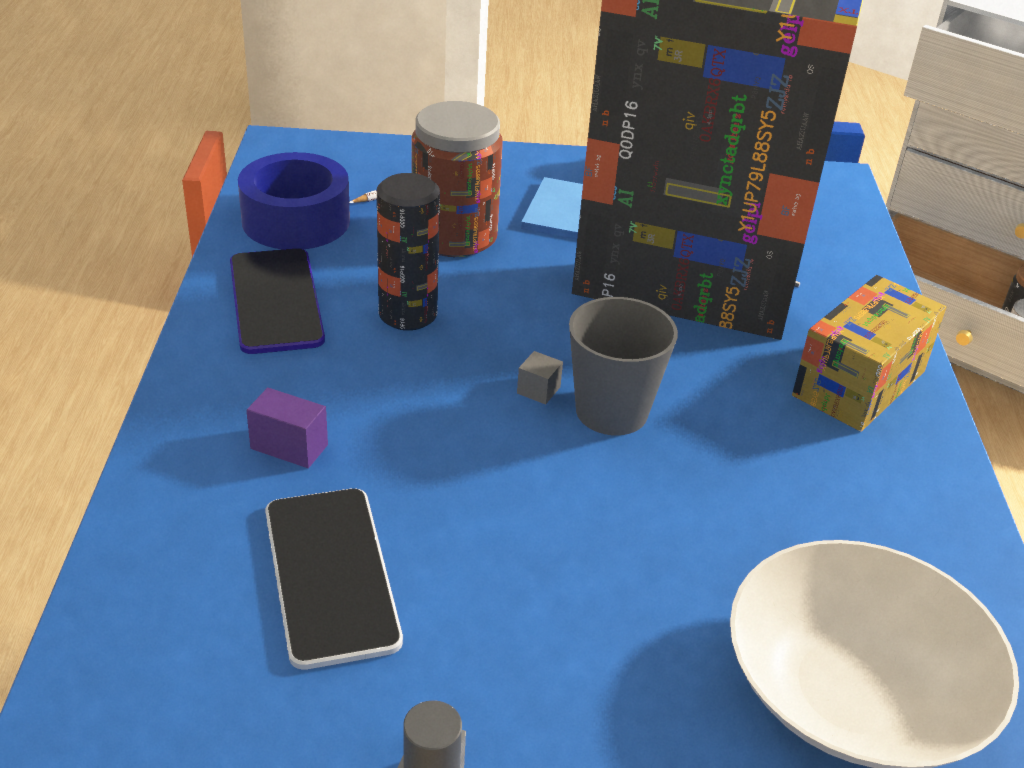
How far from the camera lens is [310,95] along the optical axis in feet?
9.654

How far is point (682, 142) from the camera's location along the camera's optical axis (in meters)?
1.025

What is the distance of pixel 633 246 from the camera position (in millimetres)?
1100

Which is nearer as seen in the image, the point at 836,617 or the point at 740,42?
the point at 836,617

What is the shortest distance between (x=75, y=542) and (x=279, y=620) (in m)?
0.167

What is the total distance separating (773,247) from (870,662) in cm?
38.5

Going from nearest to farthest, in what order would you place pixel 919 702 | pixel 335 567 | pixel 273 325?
pixel 919 702
pixel 335 567
pixel 273 325

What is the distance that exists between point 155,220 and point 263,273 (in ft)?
5.443

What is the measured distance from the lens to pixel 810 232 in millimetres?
1262

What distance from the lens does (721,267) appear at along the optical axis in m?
1.086

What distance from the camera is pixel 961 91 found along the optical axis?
6.678 feet

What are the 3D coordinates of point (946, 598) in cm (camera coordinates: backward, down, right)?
(-83.0, 14.5, 29.5)

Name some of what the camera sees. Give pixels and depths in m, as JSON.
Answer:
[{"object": "jar", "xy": [461, 172], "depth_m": 1.125}]

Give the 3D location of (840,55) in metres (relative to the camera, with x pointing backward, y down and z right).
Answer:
(-0.942, -0.253, 0.253)

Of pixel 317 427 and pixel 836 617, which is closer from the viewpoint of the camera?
pixel 836 617

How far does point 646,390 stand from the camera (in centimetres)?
96.6

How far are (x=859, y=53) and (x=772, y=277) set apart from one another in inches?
105.99

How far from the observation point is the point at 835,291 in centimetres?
118.0
